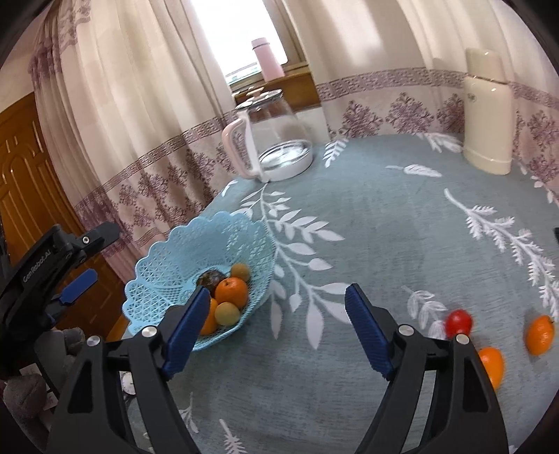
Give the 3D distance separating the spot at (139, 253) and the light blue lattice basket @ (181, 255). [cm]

About 128.2 cm

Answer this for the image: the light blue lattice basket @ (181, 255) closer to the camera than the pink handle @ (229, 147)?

Yes

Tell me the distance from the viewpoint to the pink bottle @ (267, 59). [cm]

About 50.4 cm

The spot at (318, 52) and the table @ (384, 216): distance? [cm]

About 44.4 cm

